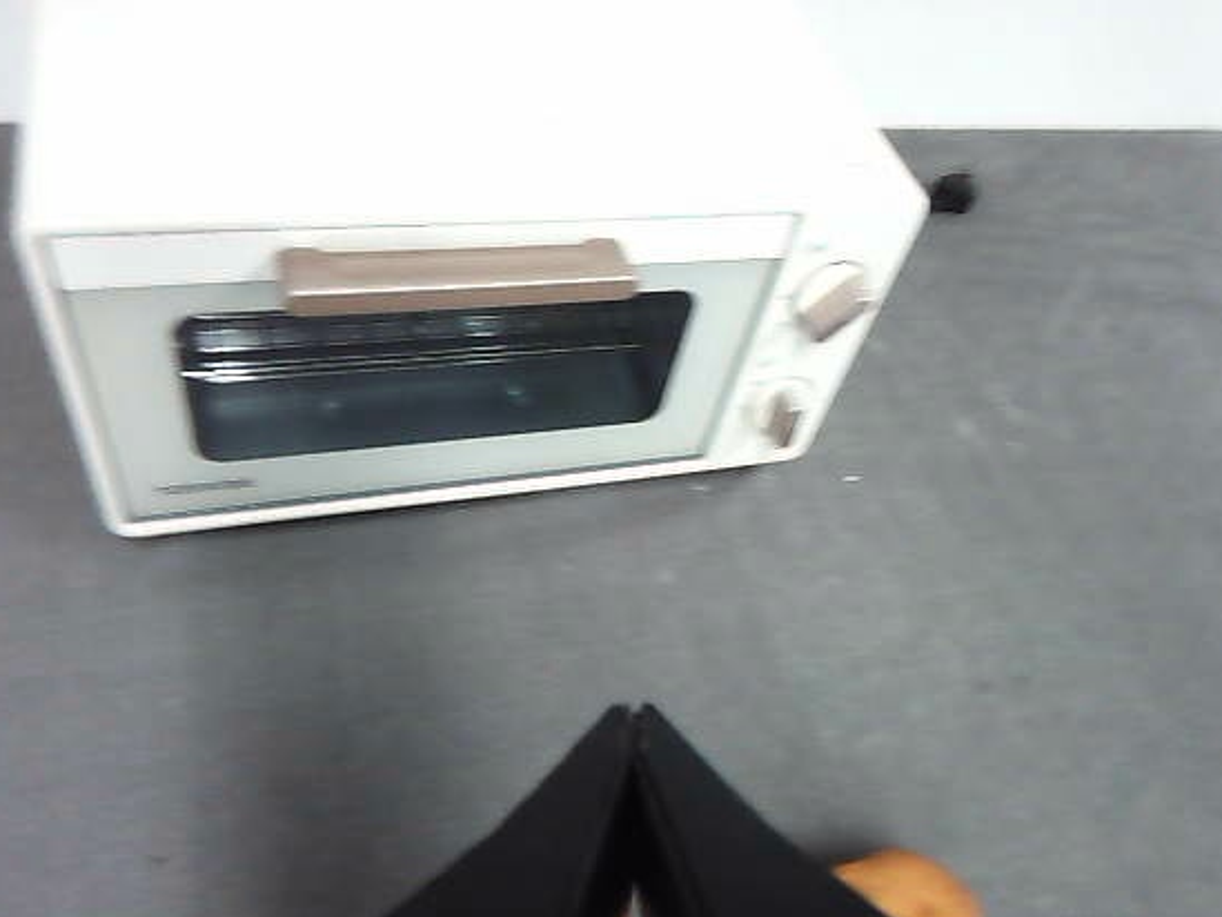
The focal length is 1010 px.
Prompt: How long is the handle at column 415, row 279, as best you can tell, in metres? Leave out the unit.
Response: 0.133

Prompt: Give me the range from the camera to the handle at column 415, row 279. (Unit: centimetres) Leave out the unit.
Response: 37.5

